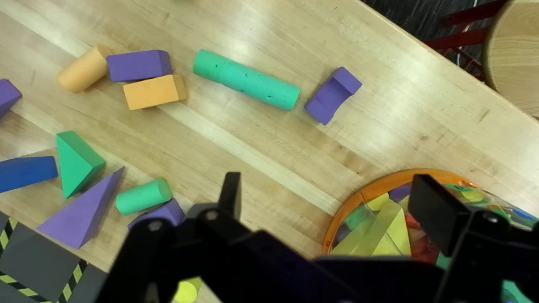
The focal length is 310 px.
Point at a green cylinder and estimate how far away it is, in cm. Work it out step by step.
Pixel: (214, 67)
Endpoints: (195, 59), (296, 100)
Span in pixels = sqrt((296 - 195)^2 + (100 - 59)^2) = 109 px
Real span: about 15.5 cm
Depth = focal length * real span / span in pixels = 310 * 15.5 / 109 = 44.1 cm
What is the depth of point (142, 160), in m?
0.500
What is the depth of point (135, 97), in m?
0.452
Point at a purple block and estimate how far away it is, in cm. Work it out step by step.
Pixel: (141, 65)
Endpoints: (109, 69), (169, 62)
Span in pixels = sqrt((169 - 109)^2 + (69 - 62)^2) = 60 px
Real span: about 8.5 cm
Depth = focal length * real span / span in pixels = 310 * 8.5 / 60 = 43.9 cm
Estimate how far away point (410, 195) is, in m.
0.161
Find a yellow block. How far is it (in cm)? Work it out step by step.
Pixel: (154, 91)
Endpoints: (126, 97), (184, 85)
Span in pixels = sqrt((184 - 126)^2 + (97 - 85)^2) = 59 px
Real span: about 8.6 cm
Depth = focal length * real span / span in pixels = 310 * 8.6 / 59 = 45.2 cm
